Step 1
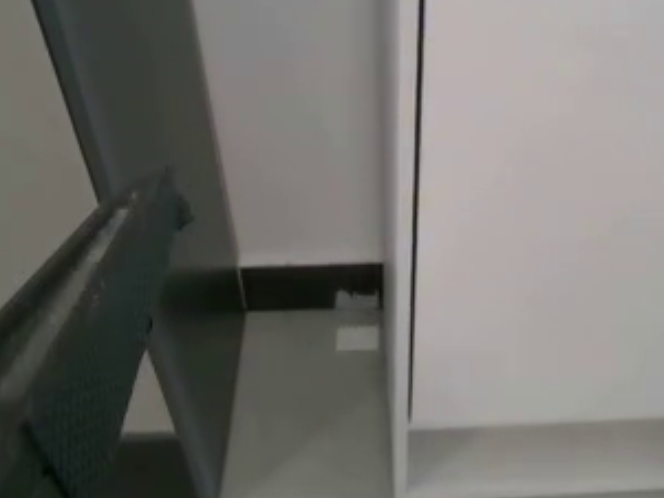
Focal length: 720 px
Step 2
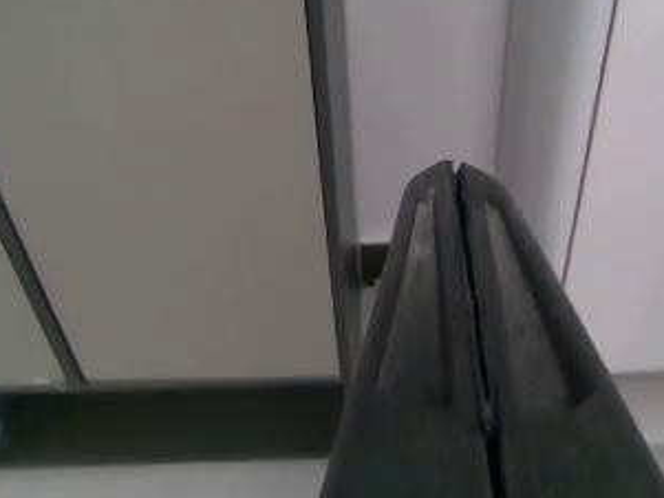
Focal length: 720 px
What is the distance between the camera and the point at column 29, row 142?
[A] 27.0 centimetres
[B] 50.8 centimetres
B
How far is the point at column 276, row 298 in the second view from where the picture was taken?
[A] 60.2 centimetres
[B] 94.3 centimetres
A
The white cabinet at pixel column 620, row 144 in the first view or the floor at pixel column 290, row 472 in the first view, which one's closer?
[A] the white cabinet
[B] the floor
A
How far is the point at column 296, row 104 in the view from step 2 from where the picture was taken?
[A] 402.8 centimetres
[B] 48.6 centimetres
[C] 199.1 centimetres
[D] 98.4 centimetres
B
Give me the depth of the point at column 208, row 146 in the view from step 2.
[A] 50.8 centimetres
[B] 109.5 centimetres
A
